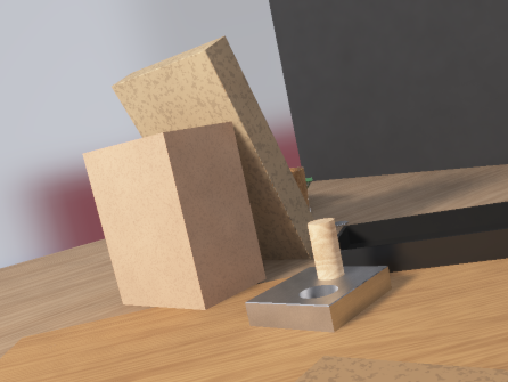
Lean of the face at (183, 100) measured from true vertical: 22 deg
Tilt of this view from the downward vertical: 85 deg
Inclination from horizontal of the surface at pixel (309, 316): 90 deg
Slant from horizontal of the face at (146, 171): 90 deg
